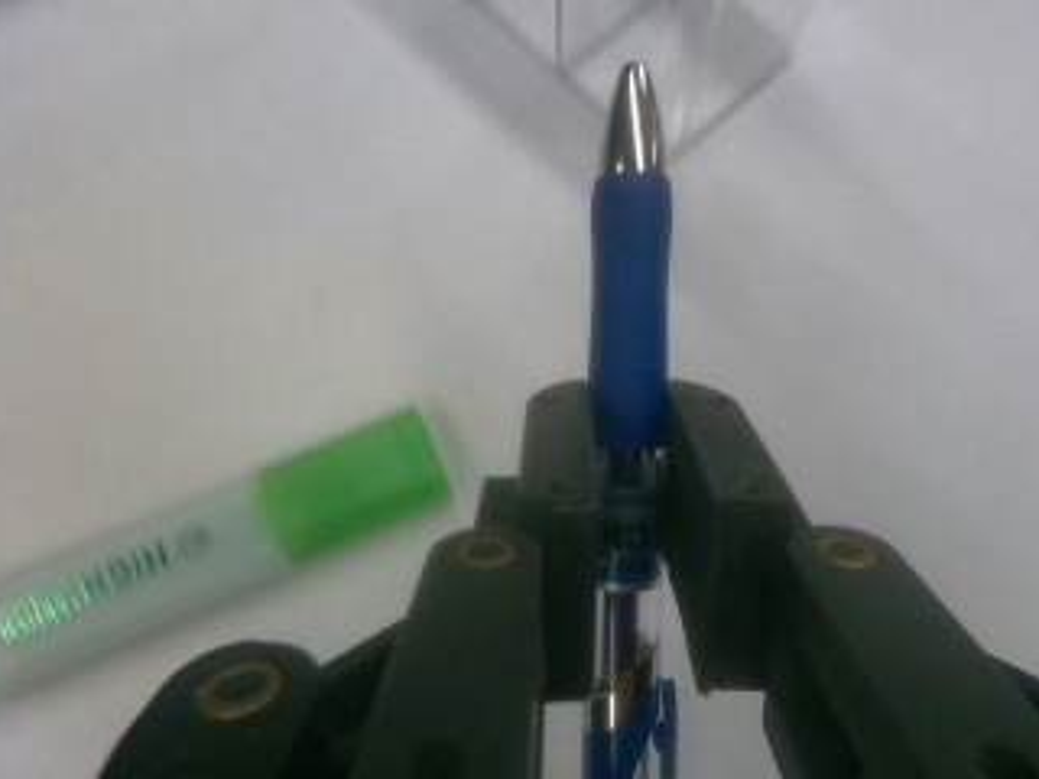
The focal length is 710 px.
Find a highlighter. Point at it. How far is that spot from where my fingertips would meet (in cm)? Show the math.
Where the fingertips would meet: at (619, 431), depth ≈ 11.2 cm
Highlighter: at (21, 624), depth ≈ 14.9 cm
Ahead = object depth - fingertip depth = 14.9 - 11.2 = 3.7 cm
Right of the fingertips ≈ -12.5 cm
Down from the fingertips ≈ 4.4 cm
Distance = √(ahead² + right² + down²) = √(3.7² + (-12.5)² + 4.4²) = 13.8 cm
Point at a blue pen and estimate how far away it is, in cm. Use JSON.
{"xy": [634, 702], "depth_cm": 8.5}
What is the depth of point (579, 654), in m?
0.073
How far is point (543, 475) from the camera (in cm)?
7.5
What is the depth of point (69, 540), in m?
0.170
